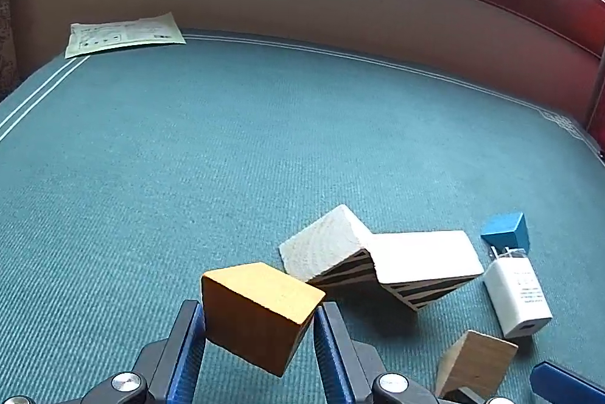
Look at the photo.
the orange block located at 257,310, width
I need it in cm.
roughly 3.1 centimeters
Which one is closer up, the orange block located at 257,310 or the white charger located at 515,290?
The orange block sits closer.
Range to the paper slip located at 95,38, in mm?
398 millimeters or so.
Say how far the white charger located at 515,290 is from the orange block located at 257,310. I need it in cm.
Approximately 15.6 centimeters.
